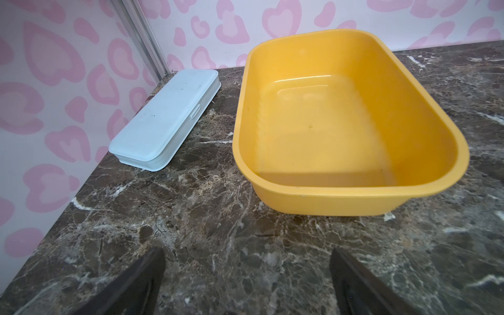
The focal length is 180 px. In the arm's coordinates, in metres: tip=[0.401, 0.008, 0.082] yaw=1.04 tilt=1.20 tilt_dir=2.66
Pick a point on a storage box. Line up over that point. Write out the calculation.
Storage box: at (146, 145)
Going straight down, the gripper lands at: (257, 280)
Offset right in the image ≈ -0.135 m
Offset up in the image ≈ 0.134 m
Image right, in the arm's axes = (cos(yaw), sin(yaw)) = (cos(1.04), sin(1.04)) = (0.506, 0.862)
Image up, in the arm's axes = (-sin(yaw), cos(yaw)) = (-0.862, 0.506)
Move = offset right × image right + offset up × image up = -0.135 × (0.506, 0.862) + 0.134 × (-0.862, 0.506) = (-0.184, -0.049) m
Goal = tip + move = (0.401, 0.008) + (-0.184, -0.049) = (0.217, -0.041) m
Length of the move = √((-0.184)² + (-0.049)²) = 0.190 m
Lined up before moving (within 0.02 m)? 0.190 ≥ 0.02, so no
